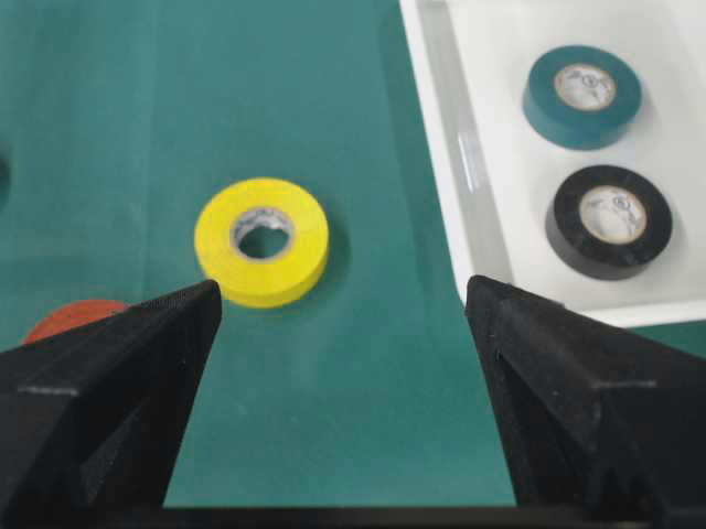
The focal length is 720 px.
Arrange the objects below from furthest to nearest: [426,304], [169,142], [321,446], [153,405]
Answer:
[169,142] → [426,304] → [321,446] → [153,405]

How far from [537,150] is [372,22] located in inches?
5.73

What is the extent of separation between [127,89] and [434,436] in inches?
11.32

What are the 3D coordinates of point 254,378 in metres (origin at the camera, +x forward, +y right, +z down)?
(0.372, -0.049, 0.053)

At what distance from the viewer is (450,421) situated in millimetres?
364

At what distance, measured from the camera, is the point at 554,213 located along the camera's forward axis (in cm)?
39.7

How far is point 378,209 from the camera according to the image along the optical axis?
0.420 meters

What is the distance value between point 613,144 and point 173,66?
0.283 metres

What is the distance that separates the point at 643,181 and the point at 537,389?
33.1 cm

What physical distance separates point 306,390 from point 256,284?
0.202 ft

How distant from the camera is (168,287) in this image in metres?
0.395

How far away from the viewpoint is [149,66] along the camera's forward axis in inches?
18.27

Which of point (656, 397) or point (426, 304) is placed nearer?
point (656, 397)

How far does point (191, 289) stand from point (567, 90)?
0.361m

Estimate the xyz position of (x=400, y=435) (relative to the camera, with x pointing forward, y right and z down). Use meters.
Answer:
(0.360, 0.026, 0.080)

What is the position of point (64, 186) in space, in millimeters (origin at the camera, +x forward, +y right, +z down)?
(422, -168, -53)

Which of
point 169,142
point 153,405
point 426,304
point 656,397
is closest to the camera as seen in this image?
point 656,397

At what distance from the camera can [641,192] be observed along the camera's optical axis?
400 millimetres

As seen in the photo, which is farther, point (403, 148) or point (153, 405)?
point (403, 148)

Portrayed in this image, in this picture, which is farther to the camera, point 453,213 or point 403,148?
point 403,148

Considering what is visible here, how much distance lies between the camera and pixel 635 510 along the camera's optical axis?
8.0 centimetres

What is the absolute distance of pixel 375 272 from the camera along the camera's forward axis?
401 mm

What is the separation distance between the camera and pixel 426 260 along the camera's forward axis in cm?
40.5
